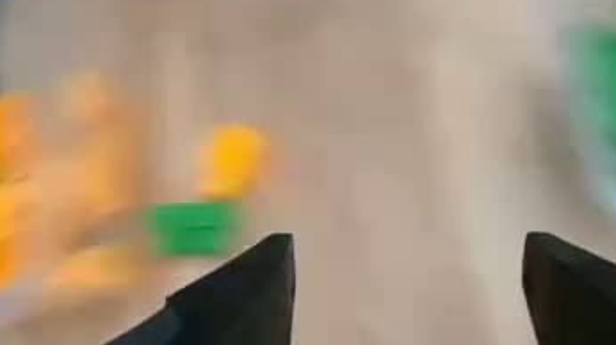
Prompt: Which way should the green block near (196, 224) slide to reach the farther side edge of the photo, left or right?
Response: Right

Prompt: If a crop mistakenly cut the green block near (196, 224) out of the photo, which half was removed, right or left?
Response: Left

Prompt: Printing this photo line by line beginning at the top, would the small yellow block near (235, 150) start printing earlier than the green block near (196, 224)?
Response: Yes

